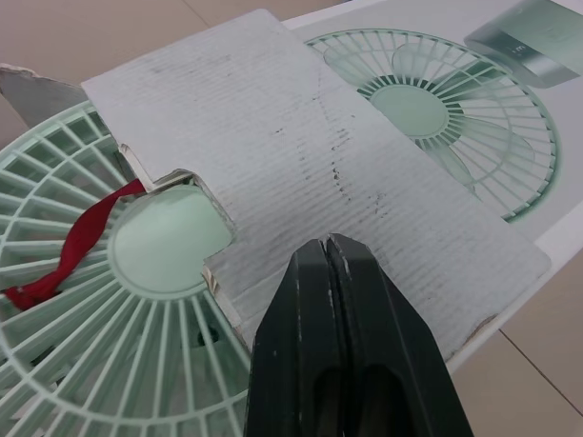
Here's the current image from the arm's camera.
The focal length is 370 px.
(1) Compute the depth of the red ribbon at (71, 247) in camera coordinates. [m] Leave out the unit.
Solution: 0.112
(2) I'm wondering how far the spot at pixel (329, 9) is from the red ribbon at (71, 247). [m] Leave out the unit.
Solution: 0.152
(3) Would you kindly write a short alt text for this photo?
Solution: A dark gripper reaches over a notched grey board lying across two round, pale green fan grilles.
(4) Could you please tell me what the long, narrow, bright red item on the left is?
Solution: It looks like a strip of red ribbon or fabric.
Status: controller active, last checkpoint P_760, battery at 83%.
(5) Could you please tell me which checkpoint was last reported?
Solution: P_760
(6) Tell me the distance from the camera to the spot at pixel (173, 213). [m] Leave out the unit.
Solution: 0.115
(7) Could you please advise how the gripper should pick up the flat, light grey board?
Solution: Grip it gently by an edge and lift slowly, as it looks like cardboard that could bend or tear.
(8) The spot at pixel (175, 65) is how far from the camera? [m] Leave out the unit.
Solution: 0.138
